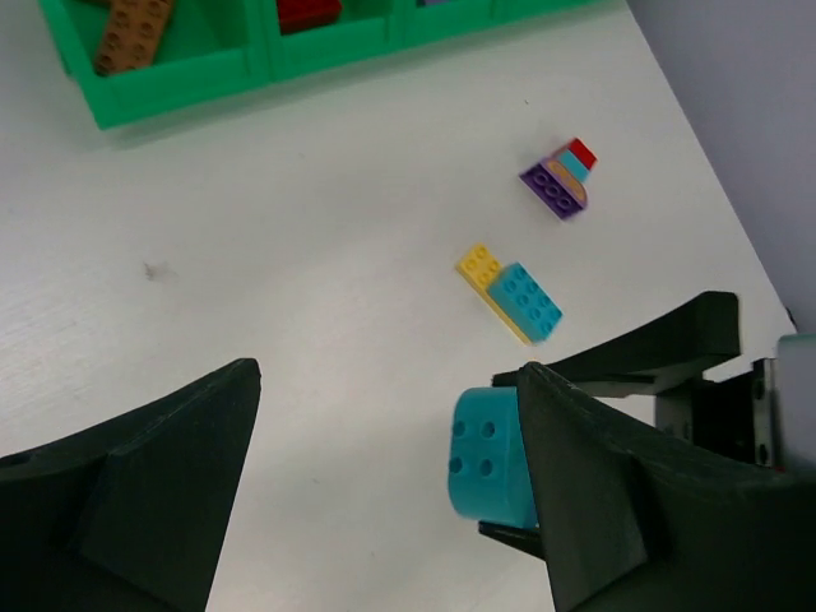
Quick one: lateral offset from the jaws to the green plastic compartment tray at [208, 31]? Left by 5.6 inches
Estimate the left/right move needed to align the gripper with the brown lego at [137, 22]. Left by 7.0 inches
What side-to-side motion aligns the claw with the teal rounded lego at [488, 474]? Right by 1.7 inches
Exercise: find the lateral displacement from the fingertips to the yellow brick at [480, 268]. Right by 2.8 inches
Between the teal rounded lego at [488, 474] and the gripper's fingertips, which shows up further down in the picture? The teal rounded lego at [488, 474]
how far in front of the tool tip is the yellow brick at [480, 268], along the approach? 8.6 inches
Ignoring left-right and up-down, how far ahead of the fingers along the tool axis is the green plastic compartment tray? 12.5 inches
